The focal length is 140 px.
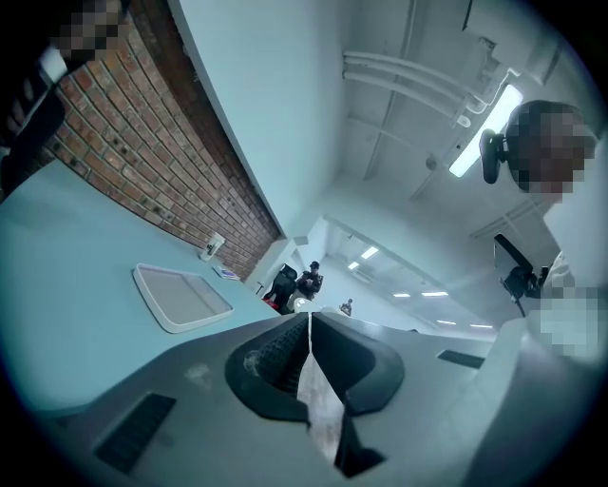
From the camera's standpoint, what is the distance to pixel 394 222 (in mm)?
2183

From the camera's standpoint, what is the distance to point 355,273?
5438 millimetres

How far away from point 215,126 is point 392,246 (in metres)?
2.476

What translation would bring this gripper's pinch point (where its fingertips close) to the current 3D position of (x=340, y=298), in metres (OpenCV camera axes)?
(1.260, 2.033, 5.024)

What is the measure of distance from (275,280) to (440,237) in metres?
3.034

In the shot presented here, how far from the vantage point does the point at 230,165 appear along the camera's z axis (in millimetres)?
863

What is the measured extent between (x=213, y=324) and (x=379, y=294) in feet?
19.517

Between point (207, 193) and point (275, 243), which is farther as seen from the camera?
point (275, 243)

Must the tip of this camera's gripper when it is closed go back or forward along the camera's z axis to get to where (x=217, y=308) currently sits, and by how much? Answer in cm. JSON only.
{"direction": "forward", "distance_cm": 31.6}

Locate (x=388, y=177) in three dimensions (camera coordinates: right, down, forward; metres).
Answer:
(1.440, -1.160, 2.230)

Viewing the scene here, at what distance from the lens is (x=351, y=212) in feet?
7.468

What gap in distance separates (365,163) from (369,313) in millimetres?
5055

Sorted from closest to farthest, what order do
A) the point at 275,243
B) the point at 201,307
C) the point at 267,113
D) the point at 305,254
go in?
the point at 201,307
the point at 267,113
the point at 275,243
the point at 305,254

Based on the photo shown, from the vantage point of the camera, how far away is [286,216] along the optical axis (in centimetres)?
174.7

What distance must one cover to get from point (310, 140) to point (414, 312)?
22.174ft

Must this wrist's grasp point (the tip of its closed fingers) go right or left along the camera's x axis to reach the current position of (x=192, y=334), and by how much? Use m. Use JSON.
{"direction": "left", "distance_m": 0.286}

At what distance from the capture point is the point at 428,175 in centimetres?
165.5

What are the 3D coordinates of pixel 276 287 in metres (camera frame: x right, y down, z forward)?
(-0.511, 0.772, 2.375)

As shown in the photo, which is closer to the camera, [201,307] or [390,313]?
[201,307]

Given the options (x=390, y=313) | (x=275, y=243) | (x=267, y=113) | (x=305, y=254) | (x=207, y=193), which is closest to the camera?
(x=267, y=113)

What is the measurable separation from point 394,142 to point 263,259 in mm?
2548

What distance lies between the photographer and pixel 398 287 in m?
4.891

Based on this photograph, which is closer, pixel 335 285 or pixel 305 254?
pixel 305 254

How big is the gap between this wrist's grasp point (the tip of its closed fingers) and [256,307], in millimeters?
789

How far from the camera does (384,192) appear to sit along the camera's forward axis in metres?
2.366

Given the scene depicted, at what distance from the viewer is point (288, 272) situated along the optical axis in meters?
2.346

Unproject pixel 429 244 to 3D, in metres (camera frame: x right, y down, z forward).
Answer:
(2.097, 0.038, 2.017)
